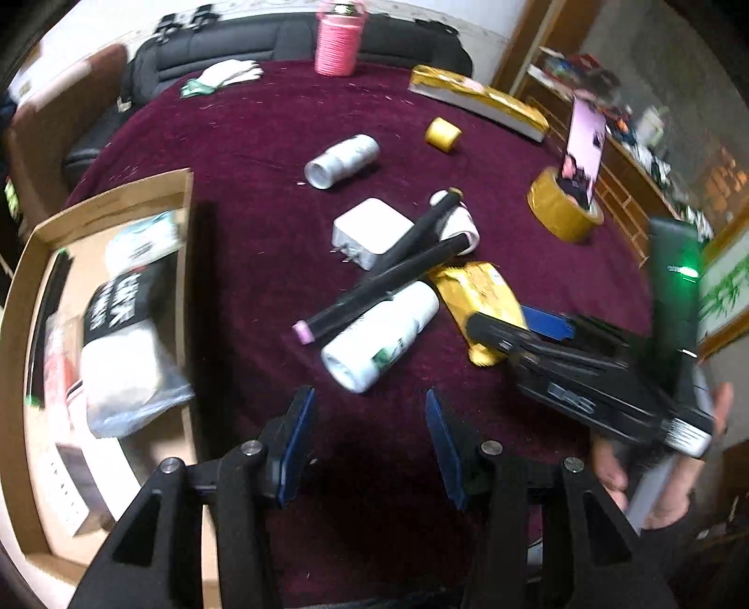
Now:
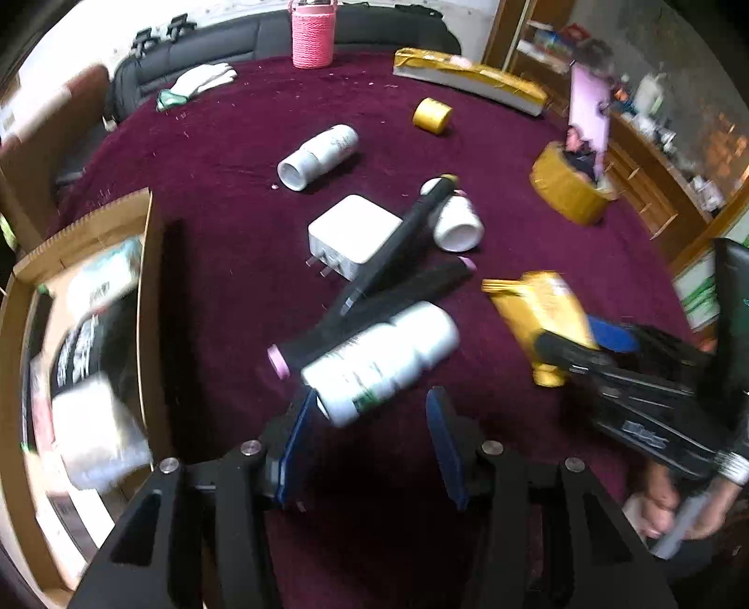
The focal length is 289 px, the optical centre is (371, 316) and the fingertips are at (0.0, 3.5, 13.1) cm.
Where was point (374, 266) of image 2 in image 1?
[390, 258]
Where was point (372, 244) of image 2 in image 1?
[388, 241]
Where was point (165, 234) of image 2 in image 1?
[195, 214]
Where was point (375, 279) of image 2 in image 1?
[391, 269]
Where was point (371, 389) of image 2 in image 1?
[387, 353]
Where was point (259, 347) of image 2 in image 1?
[284, 318]
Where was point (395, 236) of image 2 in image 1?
[408, 236]
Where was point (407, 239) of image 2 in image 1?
[417, 239]
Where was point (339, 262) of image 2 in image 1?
[359, 253]
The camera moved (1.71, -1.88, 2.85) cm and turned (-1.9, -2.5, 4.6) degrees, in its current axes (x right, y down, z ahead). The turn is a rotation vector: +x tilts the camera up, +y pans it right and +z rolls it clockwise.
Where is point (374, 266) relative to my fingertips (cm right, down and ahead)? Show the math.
Same point in image 1: (390, 258)
Lens distortion: small
Without the rotation = (390, 258) rotated by (1.9, 2.5, -4.6) degrees = (398, 246)
Shift in x = 398 - 374 = 24 px
Pixels from centre = 398 - 371 = 27 px
Depth = (focal length * move right - pixels from centre * move ahead) / shift = (289 * 1.71 - 27 * 2.85) / 24 = (494.19 - 76.95) / 24 = 417.24 / 24 = 17.4 cm
Right of the camera = (x - centre x) * depth / focal length = (374 - 371) * 17.4 / 289 = 0.2 cm
Down from the camera = (y - centre y) * depth / focal length = (266 - 316) * 17.4 / 289 = -3.0 cm
From the fingertips = (right, down, depth) - fingertips = (0.2, -3.0, 17.4) - (0.0, 3.5, 13.1) = (0.2, -6.5, 4.3) cm
Between the fingers? no
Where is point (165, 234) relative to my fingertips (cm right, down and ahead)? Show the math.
Same point in image 1: (195, 214)
Lens distortion: too large to triangulate
Depth: about 19.1 cm
Right of the camera: about -17.5 cm
Down from the camera: about -6.9 cm
From the fingertips = (right, down, depth) - fingertips = (-17.5, -6.9, 19.1) - (0.0, 3.5, 13.1) = (-17.5, -10.4, 6.0) cm
Between the fingers? no
